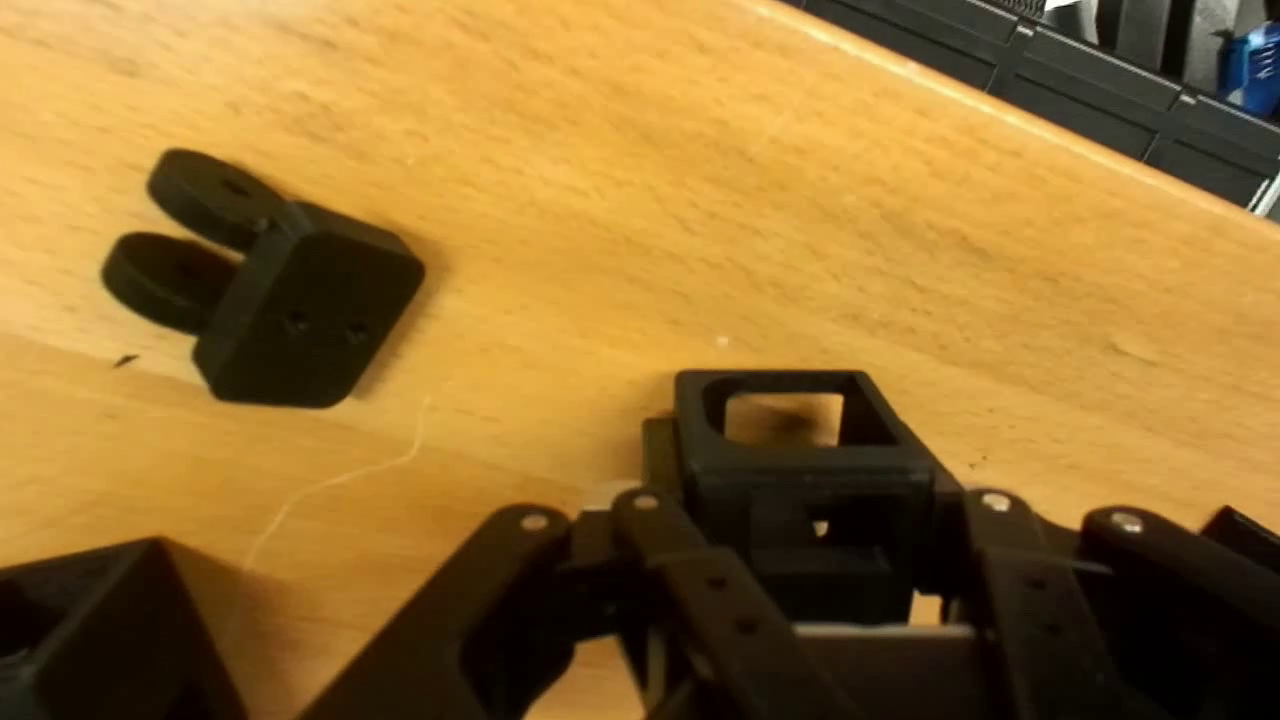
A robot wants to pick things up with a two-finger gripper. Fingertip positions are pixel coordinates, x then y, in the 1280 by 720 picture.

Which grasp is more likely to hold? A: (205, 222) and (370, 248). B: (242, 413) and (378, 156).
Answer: B

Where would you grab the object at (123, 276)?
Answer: [[97, 166], [434, 366]]

